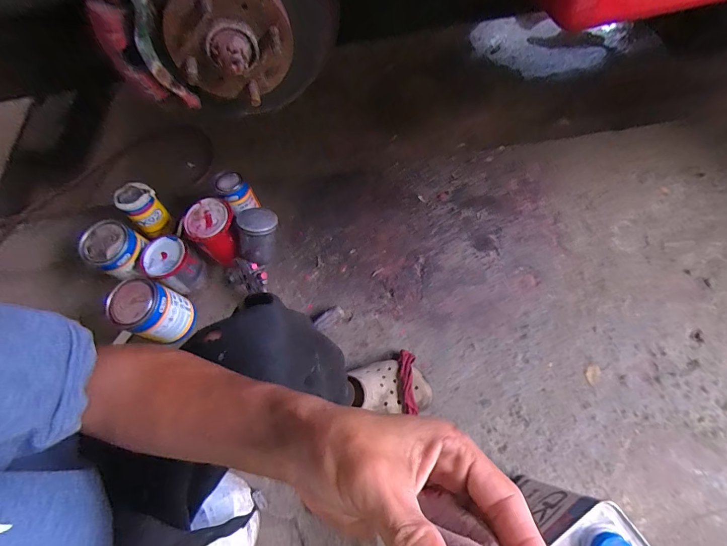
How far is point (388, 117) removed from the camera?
1.27 metres

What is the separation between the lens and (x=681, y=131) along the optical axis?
1.02 metres

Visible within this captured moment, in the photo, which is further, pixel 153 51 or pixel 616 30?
pixel 616 30

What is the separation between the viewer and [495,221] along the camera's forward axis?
88.7cm

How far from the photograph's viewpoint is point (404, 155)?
1.22 m

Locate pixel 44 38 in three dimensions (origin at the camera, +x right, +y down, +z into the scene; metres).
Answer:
(-0.698, -0.513, 0.803)

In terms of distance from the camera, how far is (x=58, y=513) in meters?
0.24

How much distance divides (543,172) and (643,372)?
0.52m

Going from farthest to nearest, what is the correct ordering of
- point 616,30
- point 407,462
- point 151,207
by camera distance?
1. point 616,30
2. point 151,207
3. point 407,462

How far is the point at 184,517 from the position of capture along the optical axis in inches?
14.64

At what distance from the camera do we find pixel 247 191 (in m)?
0.83

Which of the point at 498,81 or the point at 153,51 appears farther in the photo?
the point at 498,81

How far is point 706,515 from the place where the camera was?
619mm

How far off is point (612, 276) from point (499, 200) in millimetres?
303

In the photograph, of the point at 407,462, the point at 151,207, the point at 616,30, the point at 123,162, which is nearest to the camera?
the point at 407,462

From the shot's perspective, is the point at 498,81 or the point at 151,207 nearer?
the point at 151,207

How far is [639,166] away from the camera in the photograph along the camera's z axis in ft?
3.09

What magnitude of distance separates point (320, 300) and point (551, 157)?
2.352 ft

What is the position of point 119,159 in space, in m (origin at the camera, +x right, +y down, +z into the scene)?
(-0.837, -0.389, 1.260)

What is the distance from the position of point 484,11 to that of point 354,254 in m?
0.99

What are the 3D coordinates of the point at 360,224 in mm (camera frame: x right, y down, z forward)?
(-7, -118, 902)

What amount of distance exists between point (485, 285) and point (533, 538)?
70.9 centimetres

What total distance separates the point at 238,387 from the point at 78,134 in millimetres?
1348
